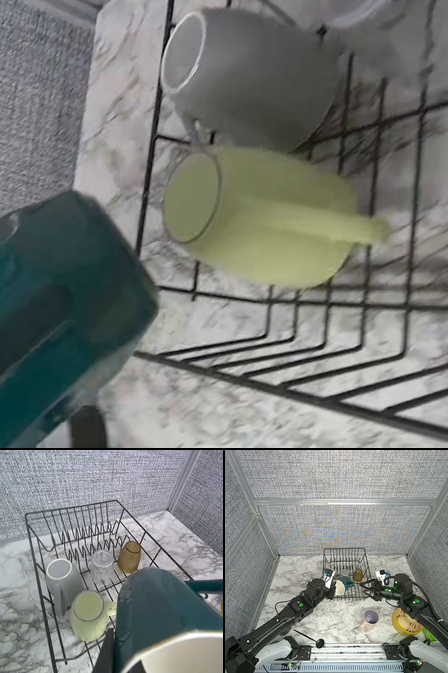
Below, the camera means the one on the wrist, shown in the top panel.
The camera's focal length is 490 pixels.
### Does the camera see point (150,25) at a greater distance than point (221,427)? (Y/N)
Y

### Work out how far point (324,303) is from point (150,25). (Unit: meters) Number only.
0.477

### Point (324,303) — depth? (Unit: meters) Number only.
0.388

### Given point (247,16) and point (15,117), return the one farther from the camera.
point (15,117)

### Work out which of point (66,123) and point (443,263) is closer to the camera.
point (443,263)

